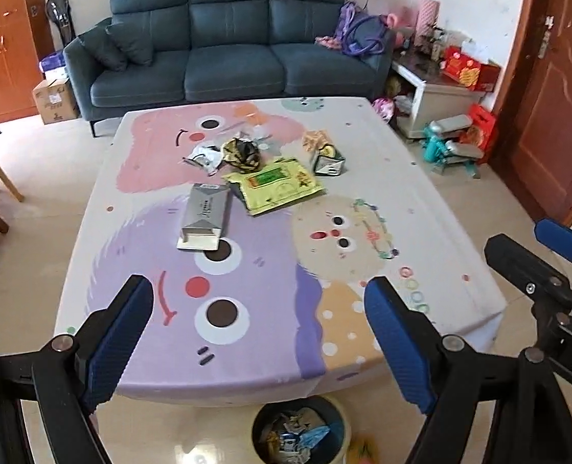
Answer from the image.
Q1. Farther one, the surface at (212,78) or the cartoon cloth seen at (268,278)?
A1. surface at (212,78)

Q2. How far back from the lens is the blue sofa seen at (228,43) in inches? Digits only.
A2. 82

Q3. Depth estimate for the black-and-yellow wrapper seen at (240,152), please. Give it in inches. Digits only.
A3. 22

